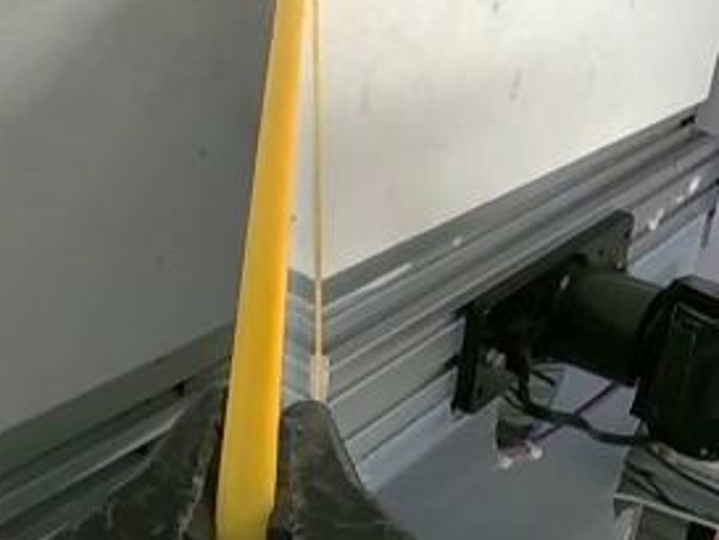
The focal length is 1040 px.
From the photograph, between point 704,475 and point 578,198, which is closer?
point 578,198

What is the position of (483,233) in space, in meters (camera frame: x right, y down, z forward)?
(0.063, -0.019, 0.536)

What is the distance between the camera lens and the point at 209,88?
0.332 m

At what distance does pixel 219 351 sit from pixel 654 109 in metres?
0.408

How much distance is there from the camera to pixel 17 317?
0.294 m

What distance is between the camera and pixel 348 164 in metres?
0.413

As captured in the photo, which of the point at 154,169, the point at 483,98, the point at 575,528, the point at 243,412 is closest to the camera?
the point at 243,412

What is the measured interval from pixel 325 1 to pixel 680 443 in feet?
1.053

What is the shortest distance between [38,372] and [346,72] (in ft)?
0.535

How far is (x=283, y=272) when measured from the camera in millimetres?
132

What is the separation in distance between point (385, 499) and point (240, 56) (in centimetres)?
28.0

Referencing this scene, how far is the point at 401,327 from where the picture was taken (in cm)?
49.5

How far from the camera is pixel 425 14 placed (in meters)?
0.424

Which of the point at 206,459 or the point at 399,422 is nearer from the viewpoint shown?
the point at 206,459

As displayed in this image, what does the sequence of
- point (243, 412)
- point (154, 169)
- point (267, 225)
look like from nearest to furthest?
point (243, 412) < point (267, 225) < point (154, 169)

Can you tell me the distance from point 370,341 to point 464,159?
9.7 centimetres

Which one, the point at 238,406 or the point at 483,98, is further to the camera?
the point at 483,98

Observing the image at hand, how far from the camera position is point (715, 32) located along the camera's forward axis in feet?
2.419

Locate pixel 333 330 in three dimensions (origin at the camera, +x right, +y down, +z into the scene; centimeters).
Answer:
(-1.2, 2.6, 44.8)

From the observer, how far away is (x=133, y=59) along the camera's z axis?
0.986 ft

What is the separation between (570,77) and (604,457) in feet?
1.325

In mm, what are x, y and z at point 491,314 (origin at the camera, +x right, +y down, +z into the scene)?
(70, 24, 560)

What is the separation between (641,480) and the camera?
0.923 m
